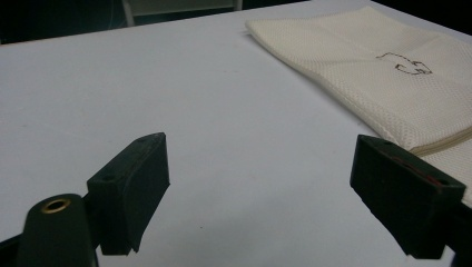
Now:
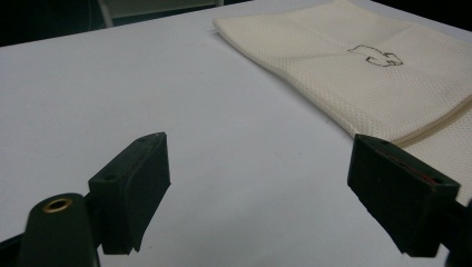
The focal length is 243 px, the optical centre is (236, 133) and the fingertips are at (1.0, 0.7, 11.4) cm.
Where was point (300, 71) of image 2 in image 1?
[332, 75]
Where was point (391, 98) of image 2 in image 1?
[421, 105]
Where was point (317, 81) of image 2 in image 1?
[350, 85]
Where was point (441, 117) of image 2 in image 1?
[471, 125]
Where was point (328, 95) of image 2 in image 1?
[362, 98]
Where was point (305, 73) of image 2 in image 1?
[338, 77]
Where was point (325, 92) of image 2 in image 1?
[358, 95]
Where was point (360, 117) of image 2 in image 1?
[393, 121]
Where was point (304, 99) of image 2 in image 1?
[336, 101]
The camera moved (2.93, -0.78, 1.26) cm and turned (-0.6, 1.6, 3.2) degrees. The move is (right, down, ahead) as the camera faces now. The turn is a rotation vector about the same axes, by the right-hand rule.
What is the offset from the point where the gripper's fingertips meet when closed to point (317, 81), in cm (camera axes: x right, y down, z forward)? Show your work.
Same point in image 1: (350, 85)
Lens distortion: small
Corrected for the turn = (350, 85) rotated by (0.6, -1.6, -3.2) degrees = (339, 77)
Shift in x = 339 - 317 = 22 px
Pixels from centre = 339 - 236 = 103 px
Depth = (focal length × move right - pixels from centre × move ahead) / shift = (243 × 2.93 - 103 × 1.26) / 22 = (711.99 - 129.78) / 22 = 582.21 / 22 = 26.5 cm
Right of the camera ≈ 9.0 cm
Down from the camera ≈ -5.7 cm
Offset = (right, down, depth) - fingertips = (9.0, -5.7, 26.5) - (1.0, 0.7, 11.4) = (8.0, -6.4, 15.1) cm
Between the fingers? no
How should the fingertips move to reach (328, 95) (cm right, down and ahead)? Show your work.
Same point in image 1: (362, 98)
Lens distortion: small
Corrected for the turn = (362, 98) rotated by (0.6, -1.6, -3.2) degrees = (352, 89)
Shift in x = 352 - 328 = 24 px
Pixels from centre = 352 - 236 = 116 px
Depth = (focal length × move right - pixels from centre × move ahead) / shift = (243 × 2.93 - 116 × 1.26) / 24 = (711.99 - 146.16) / 24 = 565.83 / 24 = 23.6 cm
Right of the camera ≈ 9.1 cm
Down from the camera ≈ -3.8 cm
Offset = (right, down, depth) - fingertips = (9.1, -3.8, 23.6) - (1.0, 0.7, 11.4) = (8.1, -4.5, 12.2) cm
Between the fingers? no
